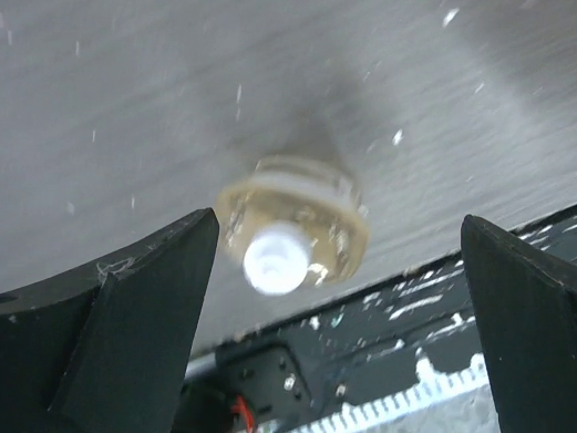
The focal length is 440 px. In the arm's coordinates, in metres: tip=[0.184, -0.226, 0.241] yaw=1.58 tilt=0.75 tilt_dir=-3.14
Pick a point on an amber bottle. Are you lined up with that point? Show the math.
Amber bottle: at (289, 238)
Where the gripper would land if lowered vertically: (339, 159)
Gap right in the image ≈ -0.022 m
Gap up in the image ≈ -0.021 m
Image right, in the arm's axes = (cos(yaw), sin(yaw)) = (cos(1.58), sin(1.58)) = (-0.009, 1.000)
Image up, in the arm's axes = (-sin(yaw), cos(yaw)) = (-1.000, -0.009)
Move = gap right · image right + gap up · image up = -0.022 · (-0.009, 1.000) + (-0.021) · (-1.000, -0.009) = (0.021, -0.022) m
Target = tip + move = (0.184, -0.226) + (0.021, -0.022) = (0.205, -0.248) m
Distance to move = √(0.021² + (-0.022)²) = 0.030 m
Lined up (within 0.02 m)? 0.030 ≥ 0.02, so no
